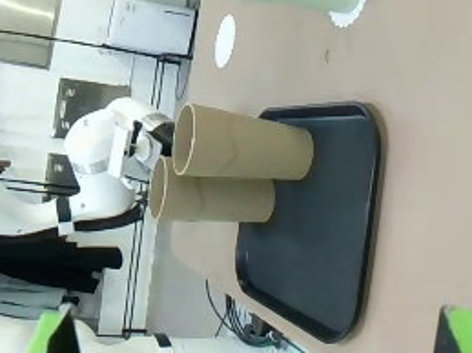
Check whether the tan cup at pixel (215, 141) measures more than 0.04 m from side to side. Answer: Yes.
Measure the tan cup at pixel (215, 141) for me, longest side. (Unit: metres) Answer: About 0.17 m.
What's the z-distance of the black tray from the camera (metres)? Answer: About 0.79 m.
